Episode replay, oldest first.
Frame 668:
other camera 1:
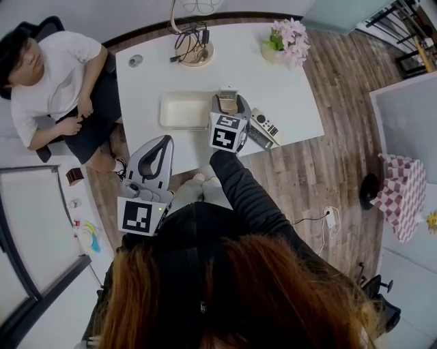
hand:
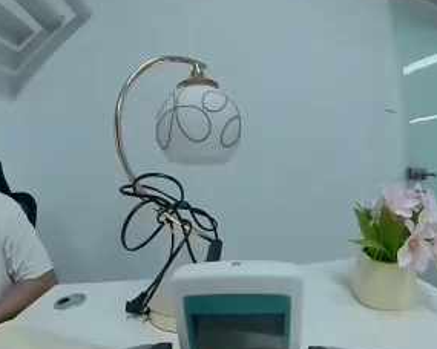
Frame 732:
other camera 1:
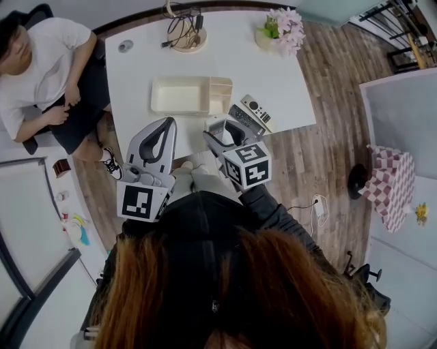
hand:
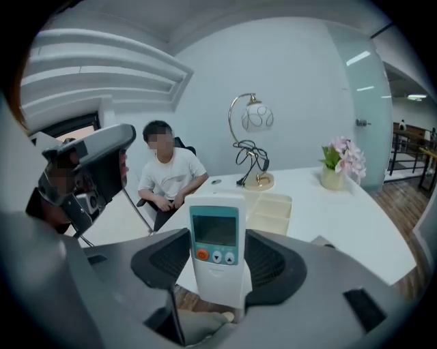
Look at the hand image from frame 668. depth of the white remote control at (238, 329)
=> 73mm.
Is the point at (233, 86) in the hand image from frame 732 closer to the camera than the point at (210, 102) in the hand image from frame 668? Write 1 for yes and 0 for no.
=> 0
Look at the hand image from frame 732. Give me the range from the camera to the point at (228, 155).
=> 1353mm.
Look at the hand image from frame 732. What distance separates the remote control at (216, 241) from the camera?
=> 94mm.
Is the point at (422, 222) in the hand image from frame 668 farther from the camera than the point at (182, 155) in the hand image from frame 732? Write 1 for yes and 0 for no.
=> 0
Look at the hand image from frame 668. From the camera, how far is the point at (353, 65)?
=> 1247mm.
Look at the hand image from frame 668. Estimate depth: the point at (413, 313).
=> 239mm.
